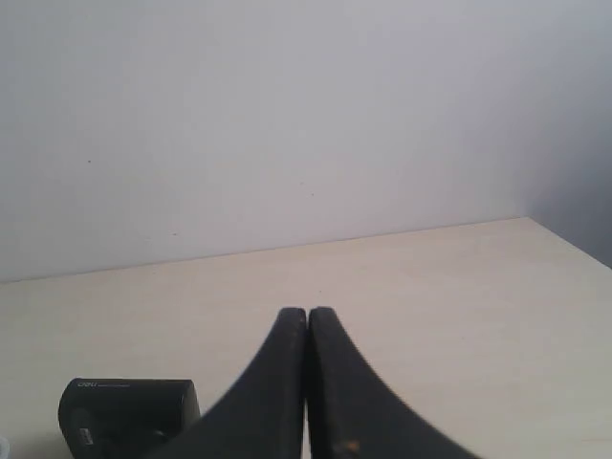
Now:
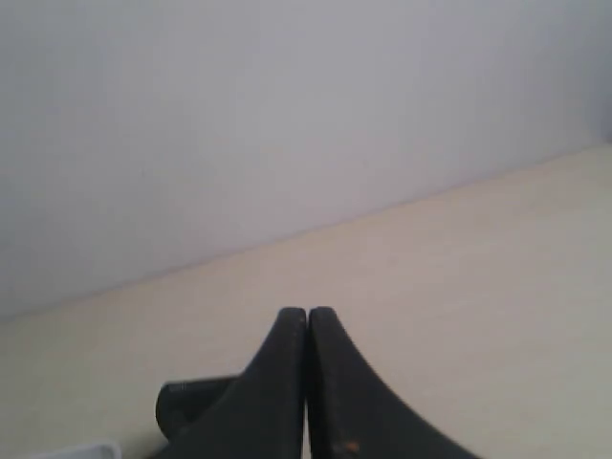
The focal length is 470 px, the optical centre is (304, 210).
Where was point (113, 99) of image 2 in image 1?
[73, 91]
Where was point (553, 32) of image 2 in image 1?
[491, 117]
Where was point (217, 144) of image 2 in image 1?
[170, 156]
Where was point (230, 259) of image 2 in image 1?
[160, 272]
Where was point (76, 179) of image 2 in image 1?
[14, 162]
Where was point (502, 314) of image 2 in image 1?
[413, 359]
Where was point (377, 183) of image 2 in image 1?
[317, 222]
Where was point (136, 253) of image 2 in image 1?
[60, 250]
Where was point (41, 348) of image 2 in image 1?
out of view
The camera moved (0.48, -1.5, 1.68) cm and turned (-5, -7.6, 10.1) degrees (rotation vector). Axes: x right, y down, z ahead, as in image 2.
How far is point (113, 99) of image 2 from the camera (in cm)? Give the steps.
Match in image 1: (73, 91)
Lens distortion: small
Without the rotation = (73, 91) rotated by (5, 7.6, -10.1) degrees = (122, 91)
Parallax in x = 122 - 113 = 9 px, too small to triangulate
Depth ≈ 56.3 cm
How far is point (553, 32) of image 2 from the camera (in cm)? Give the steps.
Match in image 1: (491, 117)
Lens distortion: small
Without the rotation = (491, 117) rotated by (5, 7.6, -10.1) degrees = (548, 26)
Parallax in y = 26 - 32 = -6 px, too small to triangulate
Depth ≈ 56.1 cm
